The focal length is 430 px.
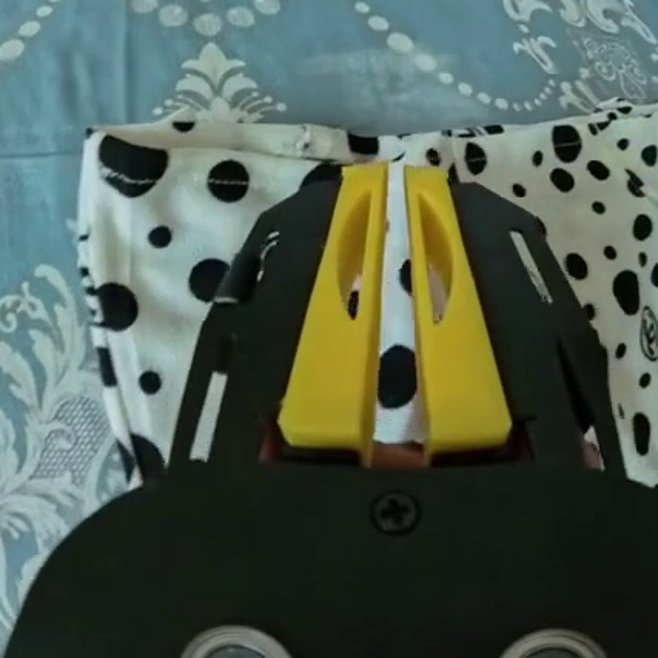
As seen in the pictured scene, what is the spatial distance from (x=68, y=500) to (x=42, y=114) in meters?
0.25

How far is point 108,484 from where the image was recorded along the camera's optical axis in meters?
0.24

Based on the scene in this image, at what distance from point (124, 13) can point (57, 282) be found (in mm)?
218

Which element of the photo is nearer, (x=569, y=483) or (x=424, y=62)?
(x=569, y=483)

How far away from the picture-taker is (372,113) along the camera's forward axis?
0.30 metres

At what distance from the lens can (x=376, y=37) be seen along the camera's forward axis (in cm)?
31.3

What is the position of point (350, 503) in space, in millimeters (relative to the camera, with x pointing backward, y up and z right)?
(-59, -24, 2)

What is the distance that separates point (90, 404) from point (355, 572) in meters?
0.24

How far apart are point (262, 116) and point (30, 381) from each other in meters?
0.24

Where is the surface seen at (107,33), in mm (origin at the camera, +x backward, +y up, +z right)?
(-261, 211, -186)

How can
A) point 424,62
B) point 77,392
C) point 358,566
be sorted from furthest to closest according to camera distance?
point 424,62
point 77,392
point 358,566

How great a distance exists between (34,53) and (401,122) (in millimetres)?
304

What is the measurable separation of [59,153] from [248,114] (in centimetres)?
13.9

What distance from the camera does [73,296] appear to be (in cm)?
24.7

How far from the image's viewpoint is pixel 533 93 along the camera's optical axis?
13.74 inches

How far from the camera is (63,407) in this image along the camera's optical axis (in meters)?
0.24

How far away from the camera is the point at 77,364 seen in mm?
244

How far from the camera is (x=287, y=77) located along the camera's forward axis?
29.3 centimetres

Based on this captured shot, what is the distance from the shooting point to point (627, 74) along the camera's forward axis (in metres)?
0.40

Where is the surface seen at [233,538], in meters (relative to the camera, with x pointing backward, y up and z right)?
(-0.058, -0.029, -0.013)

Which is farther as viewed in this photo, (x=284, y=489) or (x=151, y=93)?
(x=151, y=93)

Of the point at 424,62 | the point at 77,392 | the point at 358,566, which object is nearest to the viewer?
the point at 358,566

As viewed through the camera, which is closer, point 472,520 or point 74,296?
point 472,520
